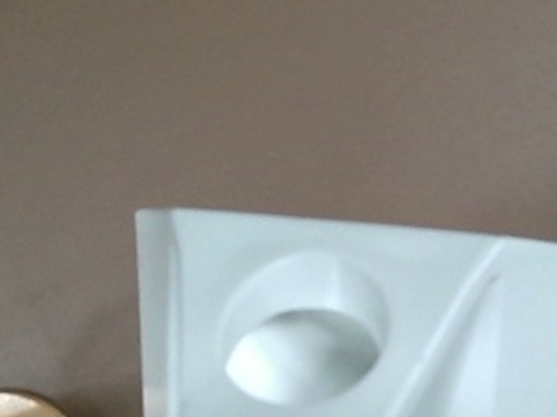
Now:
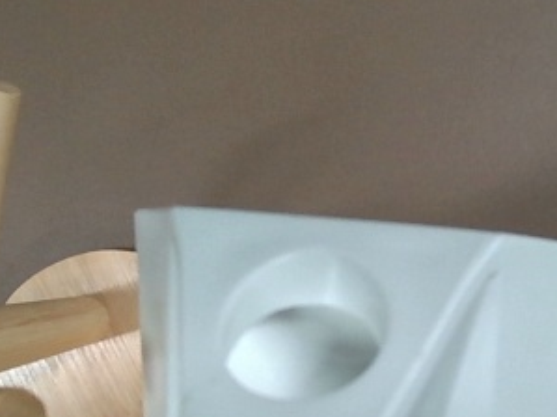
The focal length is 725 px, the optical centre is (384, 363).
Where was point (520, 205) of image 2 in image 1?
hidden
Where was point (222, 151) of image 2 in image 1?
[81, 319]
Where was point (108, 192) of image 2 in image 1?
out of view
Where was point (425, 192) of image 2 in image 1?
hidden
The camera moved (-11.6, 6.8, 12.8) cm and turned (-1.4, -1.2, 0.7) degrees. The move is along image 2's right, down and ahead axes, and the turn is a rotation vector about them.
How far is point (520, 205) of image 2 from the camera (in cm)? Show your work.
Match in image 1: hidden, so can't triangulate
Depth ~ 38.2 cm
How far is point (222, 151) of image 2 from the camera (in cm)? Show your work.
Match in image 1: (81, 319)
Lens distortion: small
Without the rotation = (81, 319) rotated by (1.4, 1.2, -0.7) degrees = (98, 305)
Disparity in y = 305 - 151 = 154 px
Pixels from centre = 305 - 363 = -58 px
Depth = (focal length * move down - pixels from centre * move ahead) / disparity = (725 * 6.8 - (-58) * 12.8) / 154 = (4930 - (-742.4)) / 154 = 5672.4 / 154 = 36.8 cm
